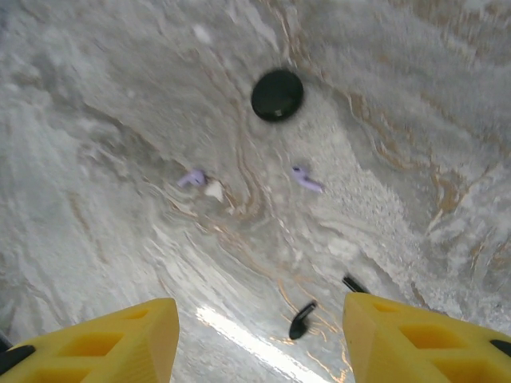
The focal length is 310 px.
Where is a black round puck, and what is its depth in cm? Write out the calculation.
Pixel: (277, 93)
Edge pixels: (257, 115), (296, 76)
Apparent size = √((296 − 257)² + (115 − 76)²) = 55 px
Actual size ≈ 4.7 cm
Depth = focal length × actual size / apparent size = 310 × 4.7 / 55 = 26.5 cm
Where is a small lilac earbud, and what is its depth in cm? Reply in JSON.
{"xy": [196, 177], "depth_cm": 31.1}
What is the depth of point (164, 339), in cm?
8.2
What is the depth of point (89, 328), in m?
0.072
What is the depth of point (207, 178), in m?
0.315
